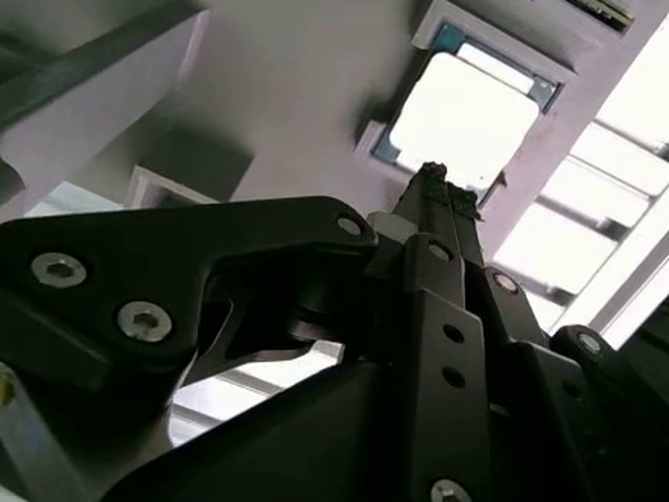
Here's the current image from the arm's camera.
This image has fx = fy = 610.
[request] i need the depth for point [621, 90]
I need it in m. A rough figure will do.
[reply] 0.22 m.
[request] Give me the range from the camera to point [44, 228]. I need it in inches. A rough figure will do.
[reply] 3 in.
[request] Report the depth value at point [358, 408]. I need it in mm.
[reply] 79 mm.
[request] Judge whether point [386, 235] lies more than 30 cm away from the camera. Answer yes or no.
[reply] No.
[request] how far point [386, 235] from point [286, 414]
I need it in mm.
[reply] 62 mm.
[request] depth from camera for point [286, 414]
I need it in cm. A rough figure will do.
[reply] 7 cm.
